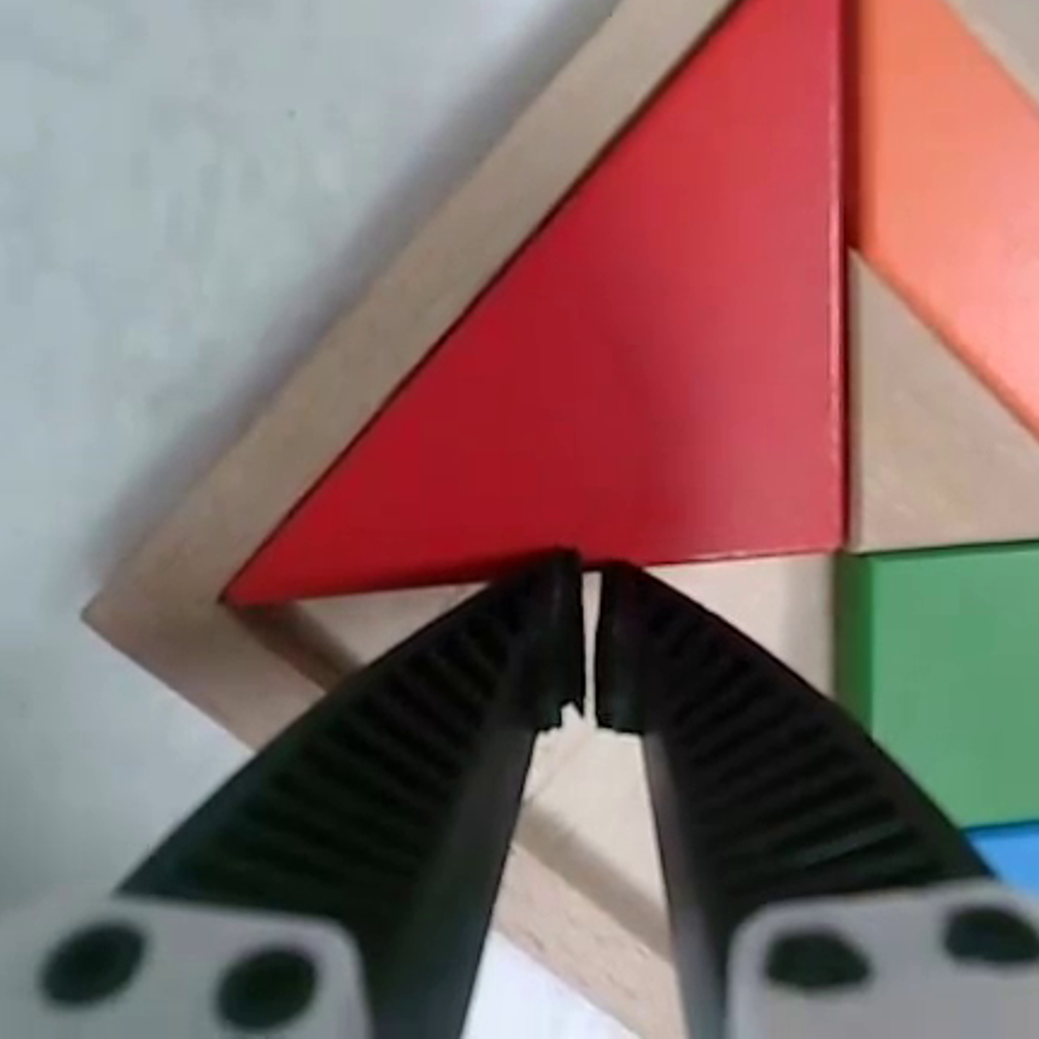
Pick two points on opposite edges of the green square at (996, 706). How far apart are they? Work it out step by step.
Physical size ≈ 3.5 cm
Endpoints: (983, 546), (1007, 822)
Size in pixels = sqrt((1007 - 983)^2 + (822 - 546)^2) = 277 px
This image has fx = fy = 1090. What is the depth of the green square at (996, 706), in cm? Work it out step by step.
Depth = focal length * physical size / size in pixels = 1090 * 3.5 / 277 = 13.8 cm
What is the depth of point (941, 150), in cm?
12.0
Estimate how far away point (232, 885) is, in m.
0.08
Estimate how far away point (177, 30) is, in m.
0.12
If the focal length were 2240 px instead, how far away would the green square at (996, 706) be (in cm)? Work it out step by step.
Depth = focal length * physical size / size in pixels = 2240 * 3.5 / 277 = 28.3 cm
